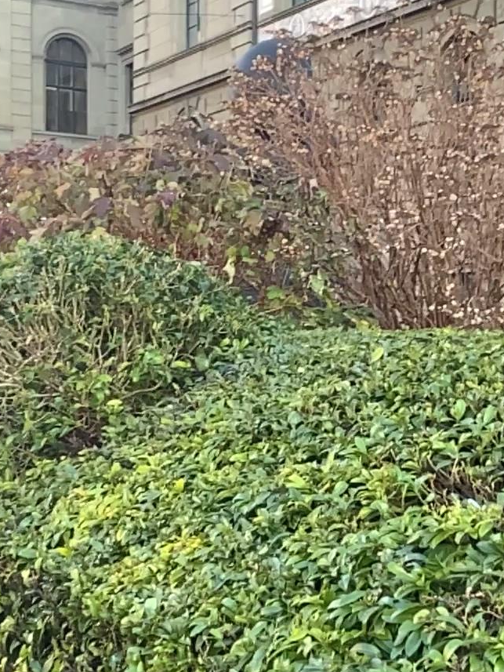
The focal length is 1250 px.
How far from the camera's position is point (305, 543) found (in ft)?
11.5

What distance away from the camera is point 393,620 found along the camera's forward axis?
9.48 ft

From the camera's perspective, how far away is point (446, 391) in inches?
165

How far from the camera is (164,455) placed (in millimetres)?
4678

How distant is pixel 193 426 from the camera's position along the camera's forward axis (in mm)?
4928

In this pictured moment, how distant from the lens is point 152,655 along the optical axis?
3.46 meters

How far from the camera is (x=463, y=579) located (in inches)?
116

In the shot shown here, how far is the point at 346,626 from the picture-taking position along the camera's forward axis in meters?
3.00
